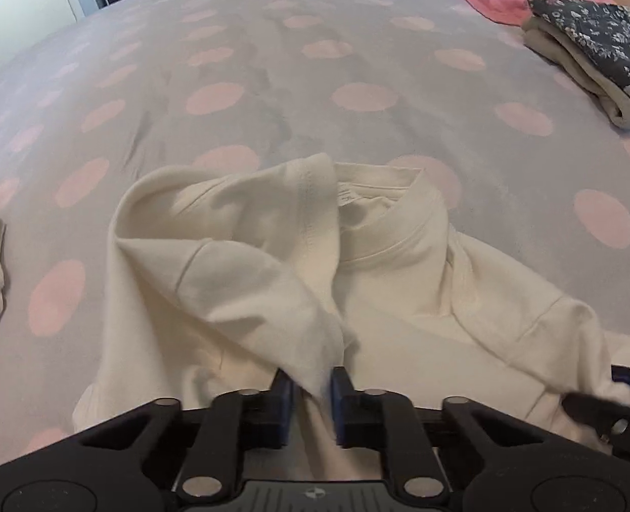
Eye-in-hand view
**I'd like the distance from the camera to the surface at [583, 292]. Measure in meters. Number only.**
0.234

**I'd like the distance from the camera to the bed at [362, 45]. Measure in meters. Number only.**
0.494

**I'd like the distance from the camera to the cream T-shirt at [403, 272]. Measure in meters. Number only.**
0.198

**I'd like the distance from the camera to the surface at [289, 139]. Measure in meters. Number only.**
0.358

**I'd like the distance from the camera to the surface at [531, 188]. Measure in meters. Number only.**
0.299

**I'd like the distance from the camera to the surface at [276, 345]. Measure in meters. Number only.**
0.137

